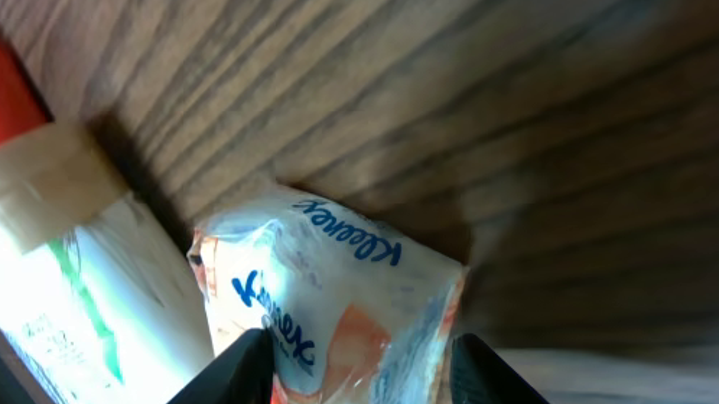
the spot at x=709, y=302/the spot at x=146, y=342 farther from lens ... spot at x=146, y=342
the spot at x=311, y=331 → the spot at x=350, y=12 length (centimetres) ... 6
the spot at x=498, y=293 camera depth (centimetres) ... 9
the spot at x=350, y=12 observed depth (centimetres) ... 8
